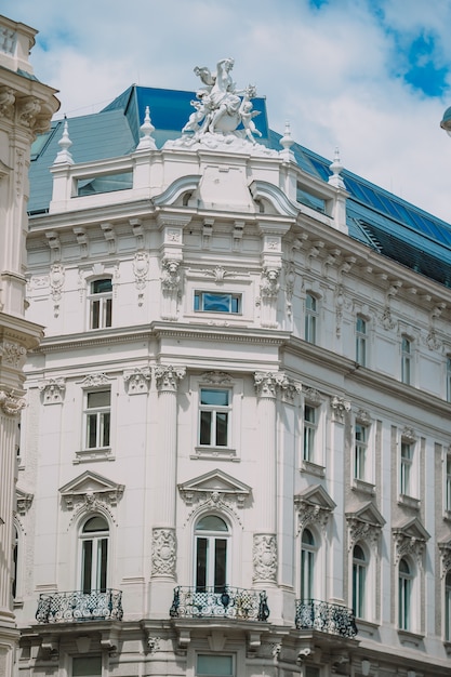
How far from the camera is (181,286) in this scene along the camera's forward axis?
55.2m

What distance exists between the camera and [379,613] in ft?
192

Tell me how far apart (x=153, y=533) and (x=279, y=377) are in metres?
6.30

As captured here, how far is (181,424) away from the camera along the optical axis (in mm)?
54281

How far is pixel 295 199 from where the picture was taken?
57.5 metres

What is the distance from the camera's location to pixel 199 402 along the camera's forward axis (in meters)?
54.7

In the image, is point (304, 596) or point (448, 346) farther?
point (448, 346)

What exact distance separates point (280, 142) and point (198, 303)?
6.70 m

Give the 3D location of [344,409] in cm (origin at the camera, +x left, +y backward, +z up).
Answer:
(-388, -5841, -231)

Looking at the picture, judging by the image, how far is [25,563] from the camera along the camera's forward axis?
182ft

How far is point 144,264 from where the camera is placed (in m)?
55.7

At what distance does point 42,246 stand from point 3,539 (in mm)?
19628

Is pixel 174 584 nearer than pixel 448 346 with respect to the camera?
Yes

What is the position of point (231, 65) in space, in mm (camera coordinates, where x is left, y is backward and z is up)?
(-208, -57406, 8746)

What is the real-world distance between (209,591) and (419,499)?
11.5 m

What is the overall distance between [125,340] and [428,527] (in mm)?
13751

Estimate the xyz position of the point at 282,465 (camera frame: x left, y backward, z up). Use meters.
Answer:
(-1.76, -54.94, -3.90)

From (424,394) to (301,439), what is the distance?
7.85 m

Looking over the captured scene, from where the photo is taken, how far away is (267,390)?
54906mm

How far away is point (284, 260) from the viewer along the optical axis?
56500 millimetres
